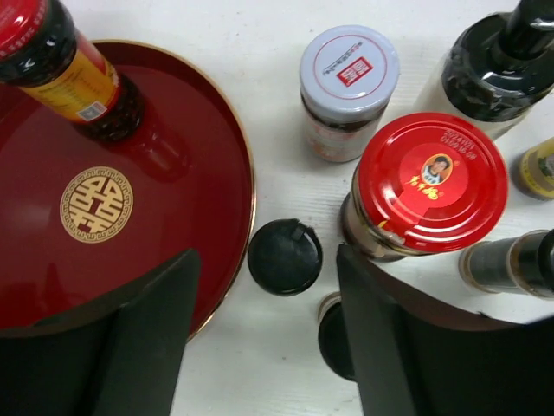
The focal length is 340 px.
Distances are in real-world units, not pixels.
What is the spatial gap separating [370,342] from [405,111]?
25.5cm

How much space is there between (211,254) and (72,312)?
20.4cm

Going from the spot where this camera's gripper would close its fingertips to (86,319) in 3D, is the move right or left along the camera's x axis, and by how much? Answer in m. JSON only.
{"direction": "left", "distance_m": 0.037}

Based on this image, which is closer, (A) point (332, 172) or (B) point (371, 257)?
(B) point (371, 257)

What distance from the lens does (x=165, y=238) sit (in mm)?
294

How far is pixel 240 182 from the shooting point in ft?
0.969

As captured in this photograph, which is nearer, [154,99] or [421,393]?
[421,393]

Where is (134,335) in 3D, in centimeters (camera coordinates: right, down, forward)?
(-3.6, 3.1, 8.3)

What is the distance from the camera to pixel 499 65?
0.179 metres

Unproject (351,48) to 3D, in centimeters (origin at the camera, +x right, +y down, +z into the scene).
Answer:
(4.5, -10.1, 21.1)

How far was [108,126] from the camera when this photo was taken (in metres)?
0.288

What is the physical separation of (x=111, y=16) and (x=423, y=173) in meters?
0.360

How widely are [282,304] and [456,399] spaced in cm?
22.9

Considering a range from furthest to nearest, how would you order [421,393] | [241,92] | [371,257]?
[241,92] > [371,257] > [421,393]

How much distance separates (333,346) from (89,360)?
128 millimetres

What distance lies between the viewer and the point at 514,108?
188 mm

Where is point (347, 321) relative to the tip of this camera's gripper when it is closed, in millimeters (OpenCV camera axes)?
(31, 22, -21)

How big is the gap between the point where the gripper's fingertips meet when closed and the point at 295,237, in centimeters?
3.7

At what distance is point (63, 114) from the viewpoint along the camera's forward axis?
0.859ft

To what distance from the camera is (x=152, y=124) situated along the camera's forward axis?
12.47 inches

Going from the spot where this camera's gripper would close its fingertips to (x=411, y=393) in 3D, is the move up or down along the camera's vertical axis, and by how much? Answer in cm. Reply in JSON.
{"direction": "down", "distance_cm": 1.7}

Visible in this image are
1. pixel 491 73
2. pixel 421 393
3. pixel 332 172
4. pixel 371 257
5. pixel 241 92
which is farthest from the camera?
pixel 241 92

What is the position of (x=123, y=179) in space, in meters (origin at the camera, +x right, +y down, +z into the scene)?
(-0.142, -0.028, 0.309)

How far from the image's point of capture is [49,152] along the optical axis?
0.322 metres

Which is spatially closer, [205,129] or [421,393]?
[421,393]

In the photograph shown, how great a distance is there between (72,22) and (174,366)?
0.759 feet

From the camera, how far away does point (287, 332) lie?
274 mm
